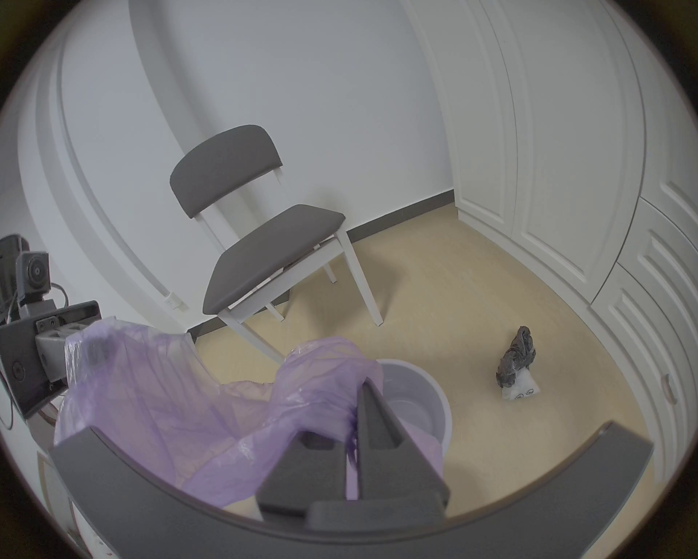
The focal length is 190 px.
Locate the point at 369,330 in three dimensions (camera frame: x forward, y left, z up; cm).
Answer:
(68.6, -7.8, -18.7)

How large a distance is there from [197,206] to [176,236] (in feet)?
1.153

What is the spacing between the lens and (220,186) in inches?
20.63

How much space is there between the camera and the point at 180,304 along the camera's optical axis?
0.892 meters

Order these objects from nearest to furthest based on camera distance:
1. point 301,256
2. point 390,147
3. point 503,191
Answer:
point 301,256
point 503,191
point 390,147

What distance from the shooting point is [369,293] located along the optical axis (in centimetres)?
58.4

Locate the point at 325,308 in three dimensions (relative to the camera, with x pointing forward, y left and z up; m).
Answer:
(0.855, 0.107, -0.129)

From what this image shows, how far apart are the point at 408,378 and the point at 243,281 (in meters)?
0.389

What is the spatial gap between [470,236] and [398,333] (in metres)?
0.636

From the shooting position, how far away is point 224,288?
14.52 inches

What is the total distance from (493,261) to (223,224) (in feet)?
3.749

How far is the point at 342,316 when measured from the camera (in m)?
0.788

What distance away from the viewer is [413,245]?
0.955 meters

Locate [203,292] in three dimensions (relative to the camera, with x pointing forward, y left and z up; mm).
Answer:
(904, 827, -69)

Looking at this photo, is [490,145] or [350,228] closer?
[490,145]

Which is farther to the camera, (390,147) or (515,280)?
(390,147)

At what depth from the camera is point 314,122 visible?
73.8cm

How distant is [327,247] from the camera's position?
44.8 cm

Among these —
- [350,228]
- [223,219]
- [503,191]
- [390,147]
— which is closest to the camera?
[503,191]

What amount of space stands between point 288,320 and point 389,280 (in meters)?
0.521

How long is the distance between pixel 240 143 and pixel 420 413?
39.01 inches

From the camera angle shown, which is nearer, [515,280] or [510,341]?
[510,341]

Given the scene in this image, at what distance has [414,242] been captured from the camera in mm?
968
